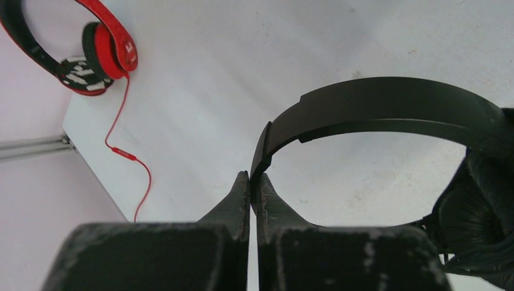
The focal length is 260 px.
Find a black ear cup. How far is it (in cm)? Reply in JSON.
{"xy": [90, 28], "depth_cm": 38.5}
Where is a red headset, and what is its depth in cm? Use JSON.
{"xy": [118, 62], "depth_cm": 40.9}
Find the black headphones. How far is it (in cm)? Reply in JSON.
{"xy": [420, 106], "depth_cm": 9.5}
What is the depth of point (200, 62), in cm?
39.0
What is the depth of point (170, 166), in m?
0.46
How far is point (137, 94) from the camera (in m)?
0.47
